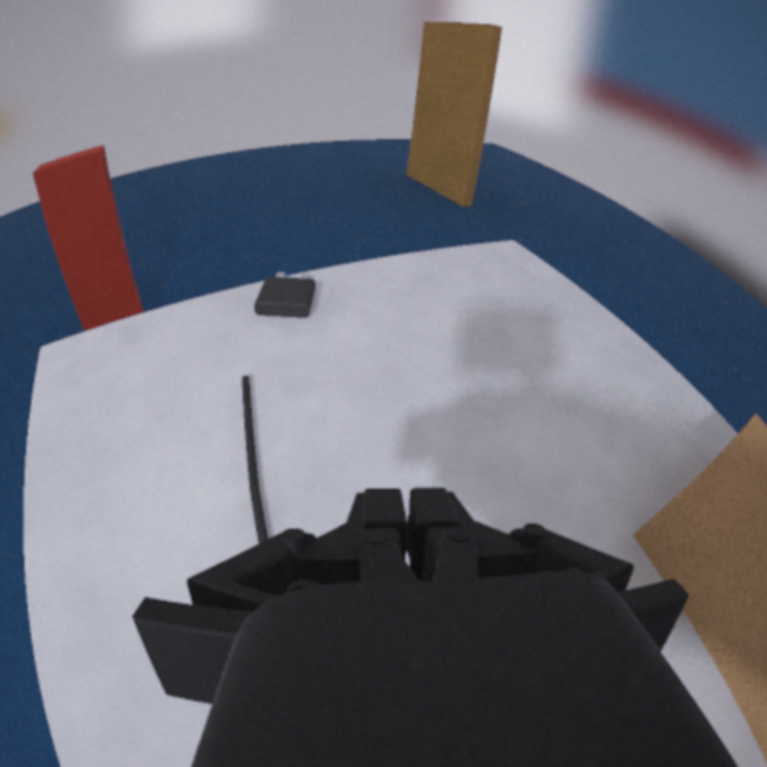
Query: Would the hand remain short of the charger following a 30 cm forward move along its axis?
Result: No
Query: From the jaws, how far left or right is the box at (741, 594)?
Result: Right 18.0 cm
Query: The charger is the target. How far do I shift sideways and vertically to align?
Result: Left 7.1 cm; up 5.5 cm
